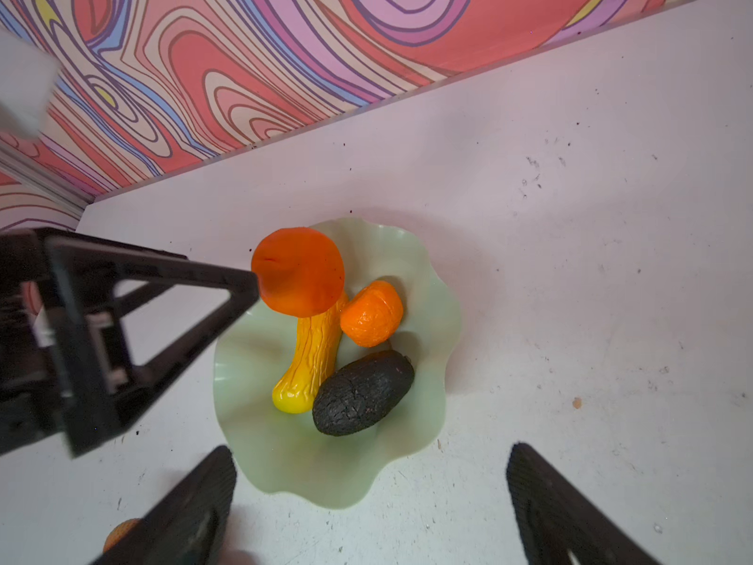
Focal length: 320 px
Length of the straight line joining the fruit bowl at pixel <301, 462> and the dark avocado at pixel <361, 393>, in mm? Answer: 72 mm
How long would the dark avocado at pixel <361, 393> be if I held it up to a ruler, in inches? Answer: 3.6 in
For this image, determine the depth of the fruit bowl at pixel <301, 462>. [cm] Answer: 26.0 cm
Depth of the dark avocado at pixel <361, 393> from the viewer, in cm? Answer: 25.8 cm
